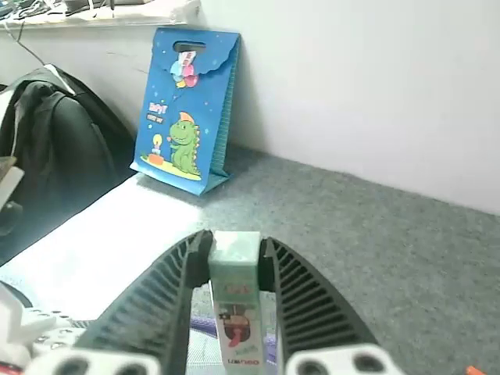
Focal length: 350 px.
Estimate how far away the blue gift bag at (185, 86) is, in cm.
56.2
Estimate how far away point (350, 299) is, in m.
0.39
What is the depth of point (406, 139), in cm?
46.2
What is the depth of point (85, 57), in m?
0.81
